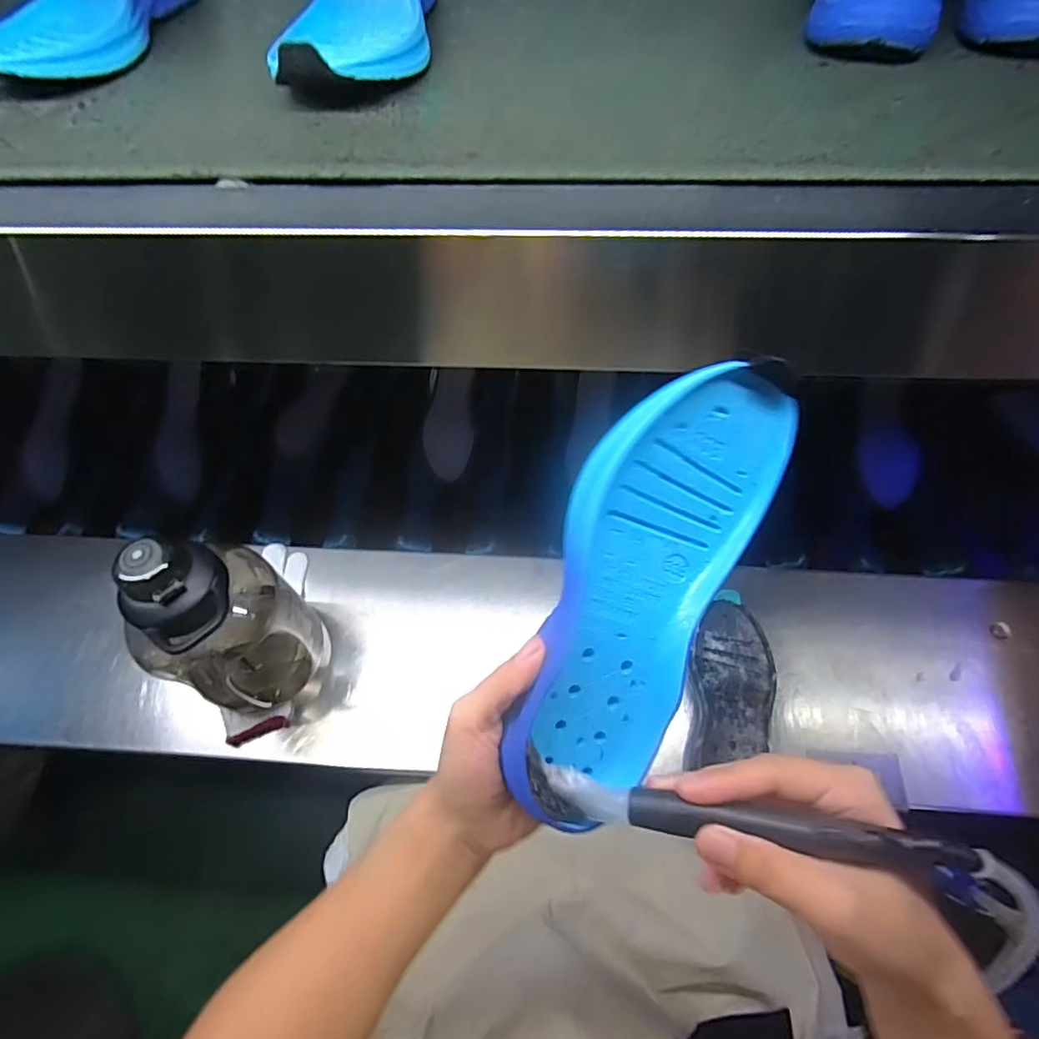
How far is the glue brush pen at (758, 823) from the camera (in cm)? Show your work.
Opposite edges: (543, 781), (981, 870)
Actual size across the line of sight ≈ 18.1 cm
Apparent size = √((981 - 543)² + (870 - 781)²) = 447 px
Focal length ≈ 550 px
Depth = focal length × actual size / apparent size = 550 × 18.1 / 447 = 22.3 cm
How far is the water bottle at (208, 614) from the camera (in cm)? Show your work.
Opposite edges: (123, 627), (327, 627)
Actual size across the line of sight ≈ 18.3 cm
Apparent size = 327 - 123 = 204 px
Depth = focal length × actual size / apparent size = 550 × 18.3 / 204 = 49.3 cm
